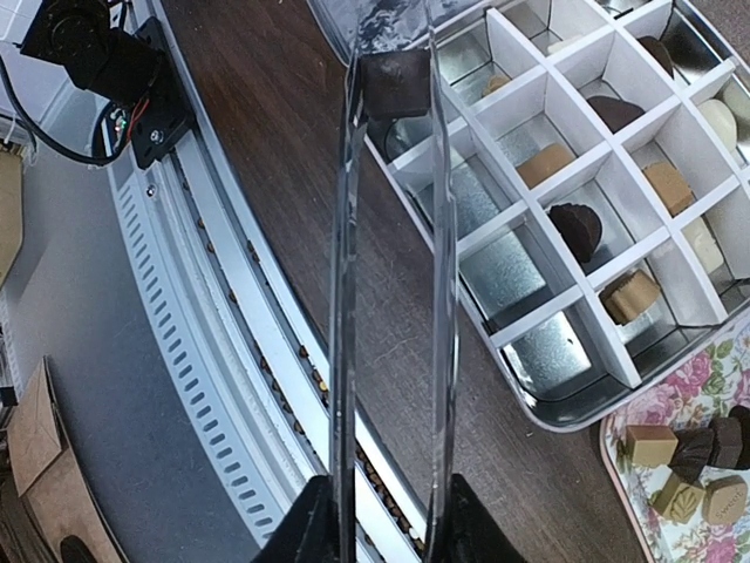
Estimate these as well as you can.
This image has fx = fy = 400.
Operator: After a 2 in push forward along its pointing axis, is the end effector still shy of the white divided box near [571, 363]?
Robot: Yes.
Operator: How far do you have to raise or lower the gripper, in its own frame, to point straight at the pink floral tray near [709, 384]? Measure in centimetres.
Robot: 2.4 cm down.
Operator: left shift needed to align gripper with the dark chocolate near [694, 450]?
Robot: No.
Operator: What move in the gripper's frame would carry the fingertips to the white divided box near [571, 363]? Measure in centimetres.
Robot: 9.3 cm right, 2.4 cm down, 8.6 cm forward.
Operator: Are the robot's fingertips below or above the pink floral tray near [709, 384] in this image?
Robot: Below.
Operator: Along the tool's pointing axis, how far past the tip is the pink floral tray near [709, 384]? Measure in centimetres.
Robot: Approximately 5.5 cm.
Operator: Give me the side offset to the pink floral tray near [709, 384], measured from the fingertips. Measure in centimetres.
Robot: 16.8 cm right.
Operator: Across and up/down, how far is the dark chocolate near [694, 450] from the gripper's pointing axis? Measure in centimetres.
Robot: 14.3 cm right, 3.9 cm down.
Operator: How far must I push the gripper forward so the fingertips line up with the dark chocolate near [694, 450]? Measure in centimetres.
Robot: Approximately 2.7 cm.
